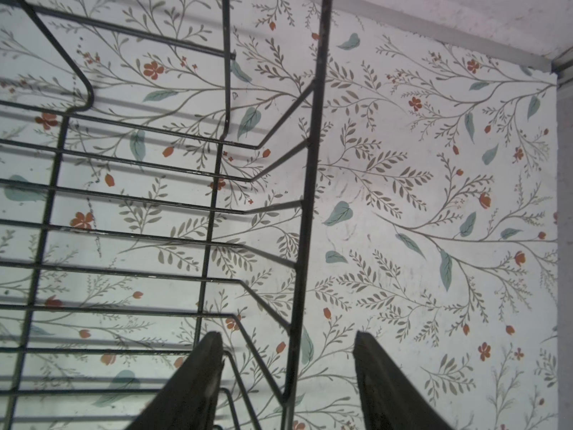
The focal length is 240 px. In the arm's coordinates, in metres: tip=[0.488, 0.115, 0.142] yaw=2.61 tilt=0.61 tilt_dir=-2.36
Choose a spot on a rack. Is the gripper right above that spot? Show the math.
Rack: at (285, 396)
Going straight down, the gripper lands at: (285, 342)
Offset right in the image ≈ 0.001 m
Offset up in the image ≈ -0.021 m
Image right, in the arm's axes = (cos(yaw), sin(yaw)) = (cos(2.61), sin(2.61)) = (-0.862, 0.507)
Image up, in the arm's axes = (-sin(yaw), cos(yaw)) = (-0.507, -0.862)
Move = offset right * image right + offset up * image up = 0.001 * (-0.862, 0.507) + (-0.021) * (-0.507, -0.862) = (0.010, 0.019) m
Target = tip + move = (0.488, 0.115) + (0.010, 0.019) = (0.498, 0.134) m
Distance to move = sqrt(0.010^2 + 0.019^2) = 0.021 m
Lined up (within 0.02 m)? 0.021 >= 0.02, so no
